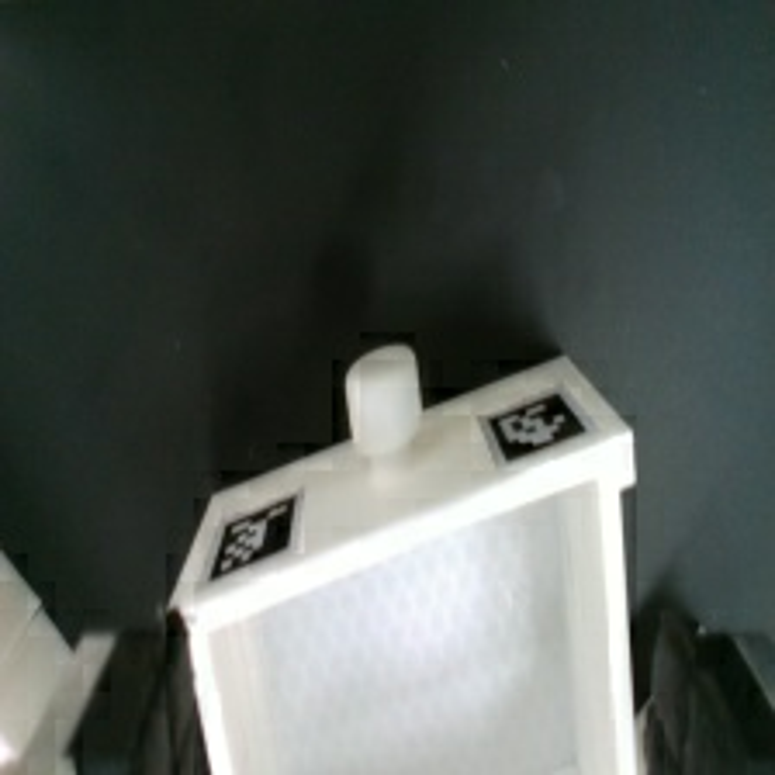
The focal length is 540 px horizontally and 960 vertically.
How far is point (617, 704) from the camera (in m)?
0.15
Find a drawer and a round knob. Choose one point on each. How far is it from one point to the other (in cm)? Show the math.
Drawer: at (451, 493), depth ≈ 13.2 cm
Round knob: at (382, 396), depth ≈ 13.5 cm
Gap across the image ≈ 2.1 cm
Depth gap = 13.5 - 13.2 = 0.3 cm
Straight-line distance = √(gap across the image² + depth gap²) = √(2.1² + 0.3²) = 2.1 cm
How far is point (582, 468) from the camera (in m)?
0.13
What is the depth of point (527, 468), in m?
0.13
